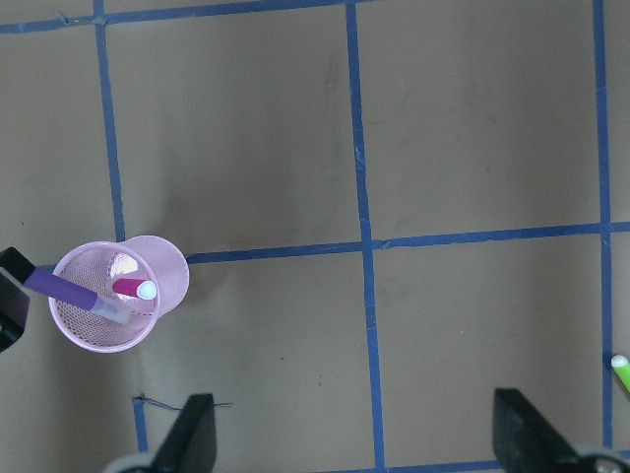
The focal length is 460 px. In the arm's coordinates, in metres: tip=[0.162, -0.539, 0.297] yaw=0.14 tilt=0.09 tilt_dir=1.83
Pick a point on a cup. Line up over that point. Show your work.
Cup: pixel (88, 326)
Where the gripper would land: (333, 287)
Error right in the image: about -0.211 m
Error up in the image: about -0.020 m
Image right, in the arm's axes = (cos(yaw), sin(yaw)) = (cos(0.14), sin(0.14)) = (0.990, 0.140)
Image up, in the arm's axes = (-sin(yaw), cos(yaw)) = (-0.140, 0.990)
Move = error right * image right + error up * image up = -0.211 * (0.990, 0.140) + (-0.020) * (-0.140, 0.990) = (-0.206, -0.049) m
Goal = tip + move = (0.162, -0.539) + (-0.206, -0.049) = (-0.044, -0.588) m
Length of the move = sqrt((-0.206)^2 + (-0.049)^2) = 0.212 m
Lined up before the move (within 0.02 m)? 0.212 >= 0.02, so no
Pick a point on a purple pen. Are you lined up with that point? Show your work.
Purple pen: pixel (63, 290)
Where the gripper would land: (333, 287)
Error right in the image: about -0.199 m
Error up in the image: about 0.018 m
Image right, in the arm's axes = (cos(yaw), sin(yaw)) = (cos(0.14), sin(0.14)) = (0.990, 0.140)
Image up, in the arm's axes = (-sin(yaw), cos(yaw)) = (-0.140, 0.990)
Move = error right * image right + error up * image up = -0.199 * (0.990, 0.140) + 0.018 * (-0.140, 0.990) = (-0.200, -0.010) m
Goal = tip + move = (0.162, -0.539) + (-0.200, -0.010) = (-0.038, -0.549) m
Length of the move = sqrt((-0.200)^2 + (-0.010)^2) = 0.200 m
Lined up (within 0.02 m)? 0.200 >= 0.02, so no
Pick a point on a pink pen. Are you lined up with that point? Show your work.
Pink pen: pixel (132, 288)
Where the gripper would land: (333, 287)
Error right in the image: about -0.168 m
Error up in the image: about 0.014 m
Image right, in the arm's axes = (cos(yaw), sin(yaw)) = (cos(0.14), sin(0.14)) = (0.990, 0.140)
Image up, in the arm's axes = (-sin(yaw), cos(yaw)) = (-0.140, 0.990)
Move = error right * image right + error up * image up = -0.168 * (0.990, 0.140) + 0.014 * (-0.140, 0.990) = (-0.168, -0.010) m
Goal = tip + move = (0.162, -0.539) + (-0.168, -0.010) = (-0.006, -0.549) m
Length of the move = sqrt((-0.168)^2 + (-0.010)^2) = 0.168 m
Lined up (within 0.02 m)? 0.168 >= 0.02, so no
